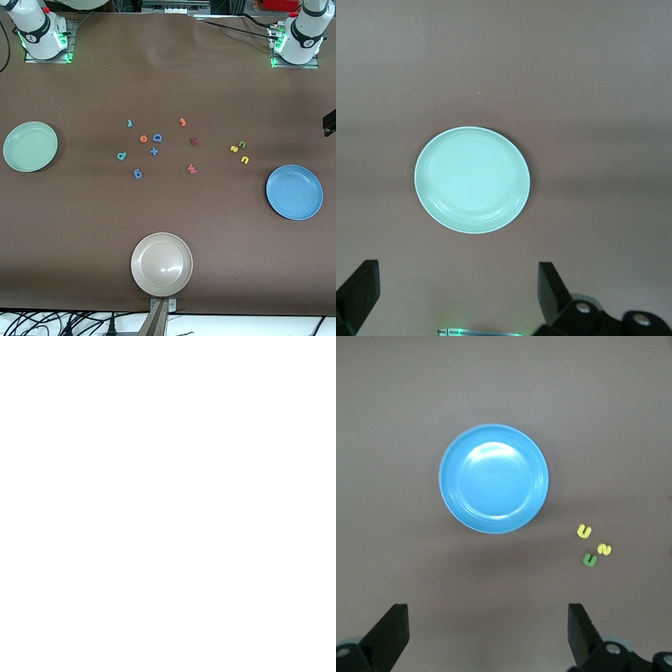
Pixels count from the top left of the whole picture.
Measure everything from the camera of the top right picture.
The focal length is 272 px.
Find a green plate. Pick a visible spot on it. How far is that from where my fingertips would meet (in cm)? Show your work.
Where the fingertips would meet: pixel (461, 267), depth: about 16.4 cm
Green plate: pixel (472, 179), depth: about 48.1 cm
Forward = object depth - fingertip depth = 48.1 - 16.4 = 31.7 cm
Right of the fingertips: about 0.0 cm
Down from the fingertips: about -4.1 cm
Distance = sqrt(forward^2 + right^2 + down^2) = sqrt(31.7^2 + 0.0^2 + (-4.1)^2) = 32.0 cm
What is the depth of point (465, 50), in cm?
41.2
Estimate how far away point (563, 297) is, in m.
0.114
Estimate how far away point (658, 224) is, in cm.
47.9
